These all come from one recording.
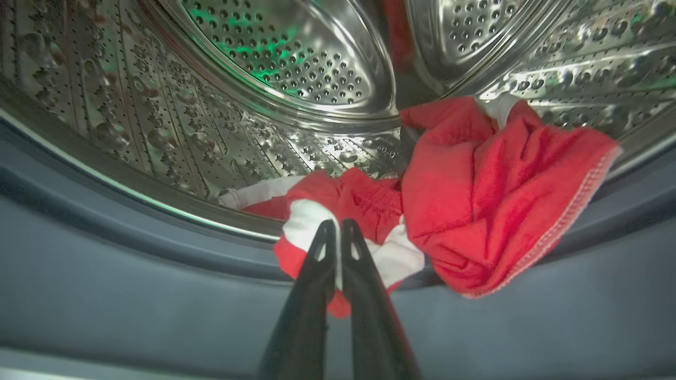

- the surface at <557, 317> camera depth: 11.9 centimeters
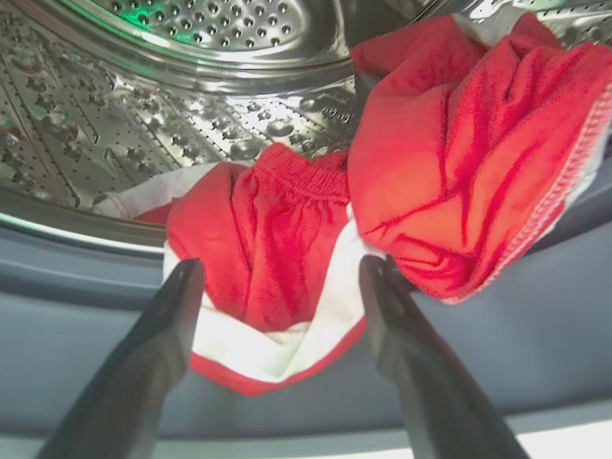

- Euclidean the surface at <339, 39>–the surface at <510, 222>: 31.5 centimeters
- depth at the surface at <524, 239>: 13.2 centimeters
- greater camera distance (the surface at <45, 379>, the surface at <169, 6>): The surface at <169, 6>
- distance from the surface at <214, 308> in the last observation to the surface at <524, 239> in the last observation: 11.5 centimeters
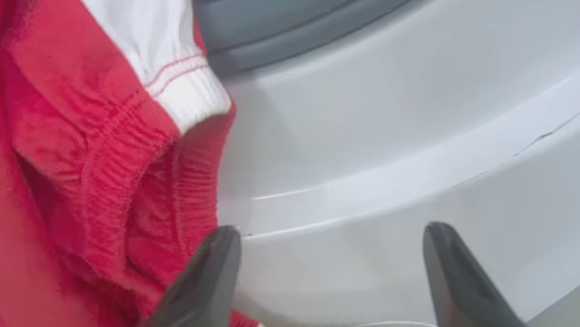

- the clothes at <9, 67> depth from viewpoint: 12.7 centimeters
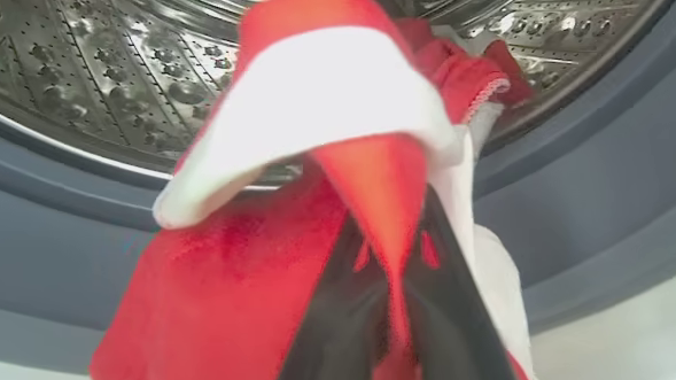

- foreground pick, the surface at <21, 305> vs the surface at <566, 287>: The surface at <566, 287>
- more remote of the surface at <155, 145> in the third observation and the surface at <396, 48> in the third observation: The surface at <396, 48> in the third observation
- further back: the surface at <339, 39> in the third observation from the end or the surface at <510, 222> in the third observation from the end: The surface at <339, 39> in the third observation from the end
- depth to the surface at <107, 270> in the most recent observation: 22.0 centimeters
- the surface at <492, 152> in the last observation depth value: 22.5 centimeters
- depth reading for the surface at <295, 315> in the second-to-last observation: 29.9 centimeters
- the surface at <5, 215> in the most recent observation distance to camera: 21.1 centimeters
